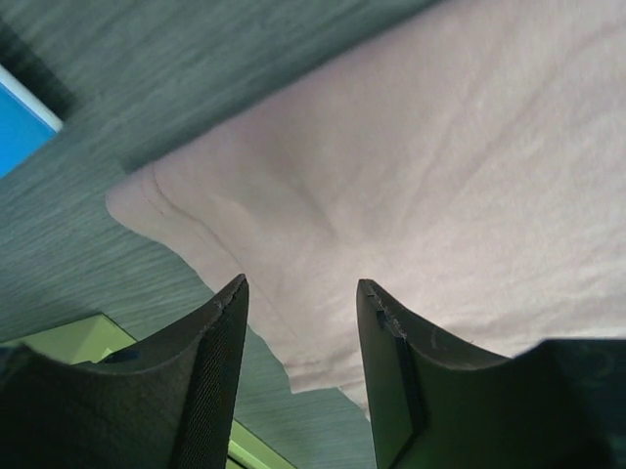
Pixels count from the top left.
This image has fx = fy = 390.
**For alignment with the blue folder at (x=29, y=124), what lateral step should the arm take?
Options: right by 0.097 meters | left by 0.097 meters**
left by 0.097 meters

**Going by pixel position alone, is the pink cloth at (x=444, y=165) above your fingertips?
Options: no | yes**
yes

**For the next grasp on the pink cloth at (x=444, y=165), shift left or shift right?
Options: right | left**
right

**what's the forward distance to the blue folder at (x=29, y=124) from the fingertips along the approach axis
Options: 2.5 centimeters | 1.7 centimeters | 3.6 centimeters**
3.6 centimeters

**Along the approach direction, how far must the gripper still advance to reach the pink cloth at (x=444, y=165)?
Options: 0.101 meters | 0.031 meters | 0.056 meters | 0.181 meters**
0.031 meters

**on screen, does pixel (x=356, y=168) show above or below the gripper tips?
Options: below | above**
above

